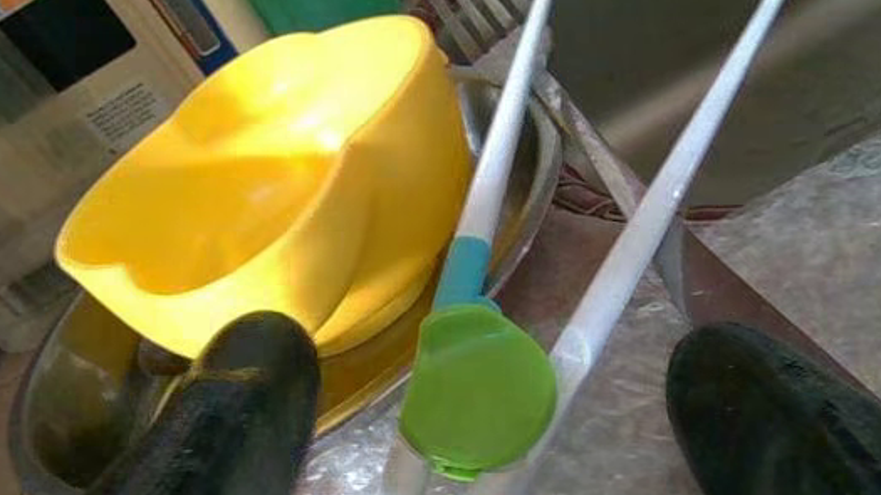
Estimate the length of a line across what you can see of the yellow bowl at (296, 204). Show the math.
Physical size ≈ 9.5 cm
Endpoints: (150, 340), (449, 64)
Size in the image = sqrt((449 - 150)^2 + (340 - 64)^2) = 407 px
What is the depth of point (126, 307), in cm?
14.4
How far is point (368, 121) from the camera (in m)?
0.140
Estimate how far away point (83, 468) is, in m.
0.164
